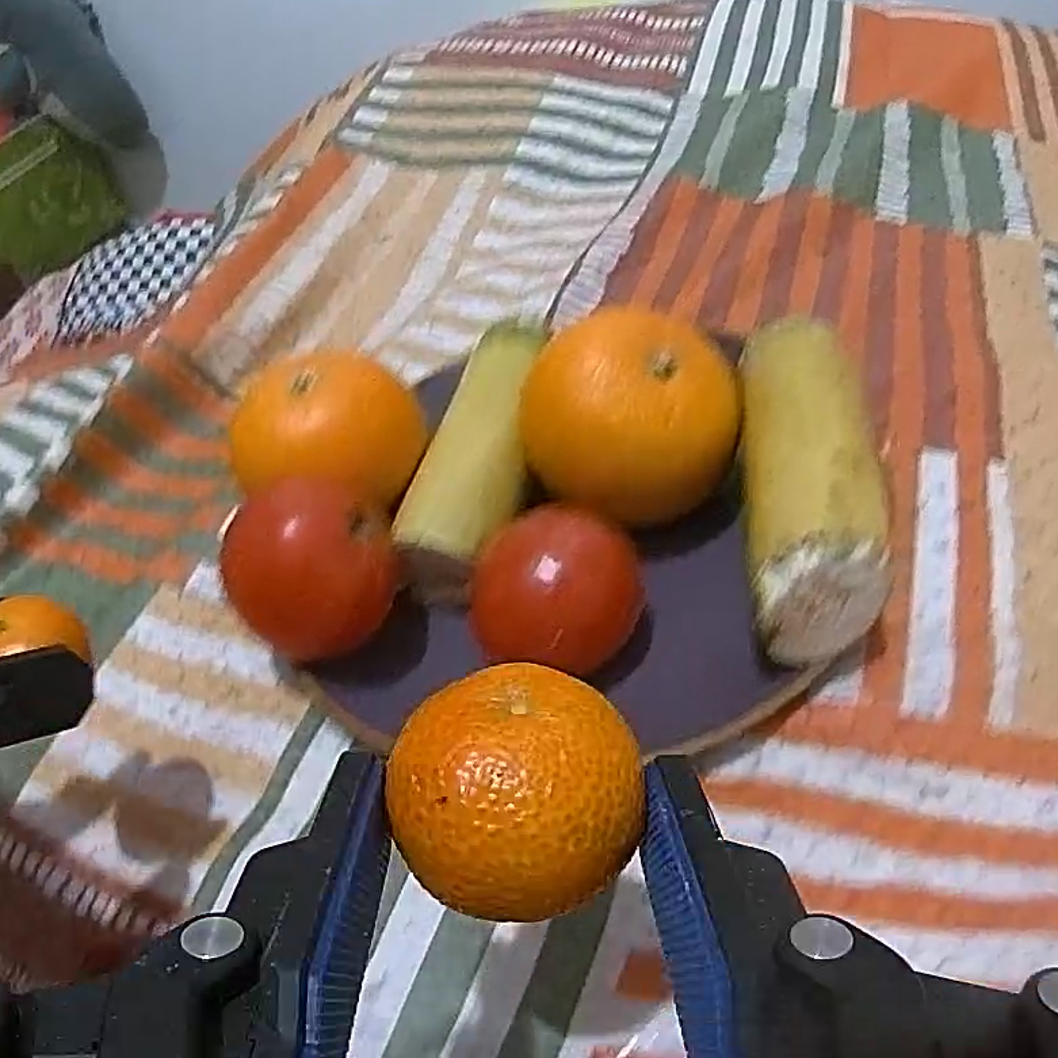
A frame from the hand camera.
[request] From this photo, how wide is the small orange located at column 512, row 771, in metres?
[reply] 0.034 m
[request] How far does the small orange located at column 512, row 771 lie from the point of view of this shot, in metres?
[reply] 0.101 m
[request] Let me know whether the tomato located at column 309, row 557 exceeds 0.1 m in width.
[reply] No
